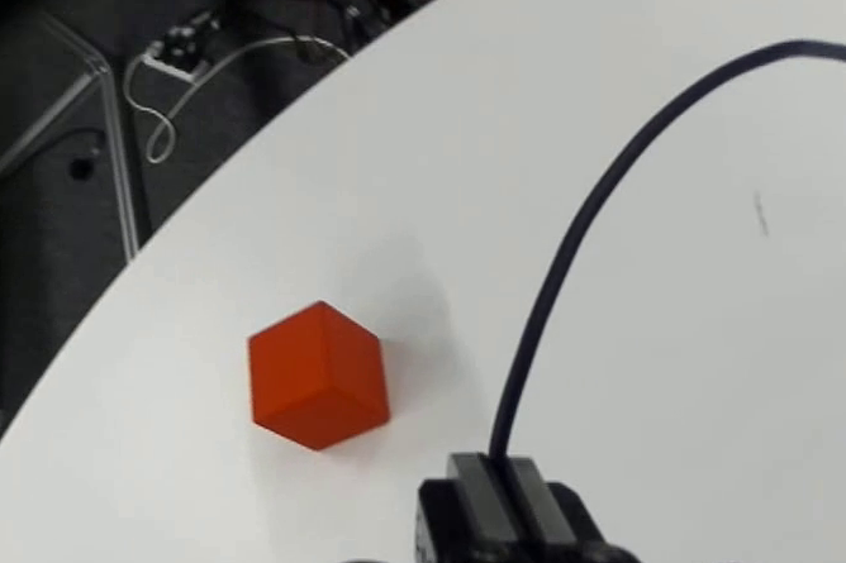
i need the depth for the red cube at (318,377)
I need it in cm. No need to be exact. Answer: 45 cm
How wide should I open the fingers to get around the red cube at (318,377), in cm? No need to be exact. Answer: 7 cm
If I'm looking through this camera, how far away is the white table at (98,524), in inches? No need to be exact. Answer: 24 in
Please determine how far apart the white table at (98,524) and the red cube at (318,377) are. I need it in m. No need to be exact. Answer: 0.25 m
